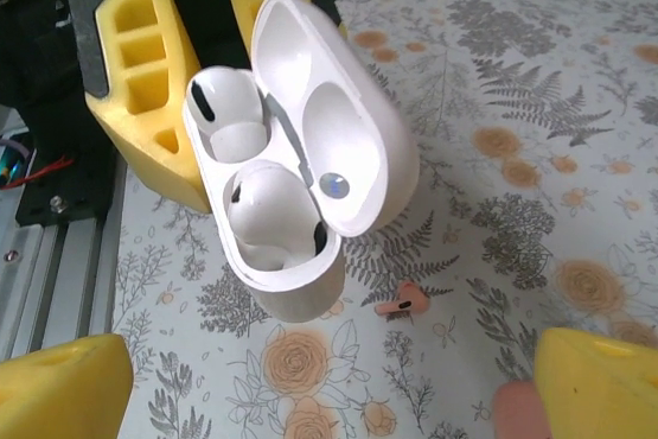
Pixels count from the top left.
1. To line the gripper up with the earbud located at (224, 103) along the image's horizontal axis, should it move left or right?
left
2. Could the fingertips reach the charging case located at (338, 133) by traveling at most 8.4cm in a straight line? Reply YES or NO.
YES
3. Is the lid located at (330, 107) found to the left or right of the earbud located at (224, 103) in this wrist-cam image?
right
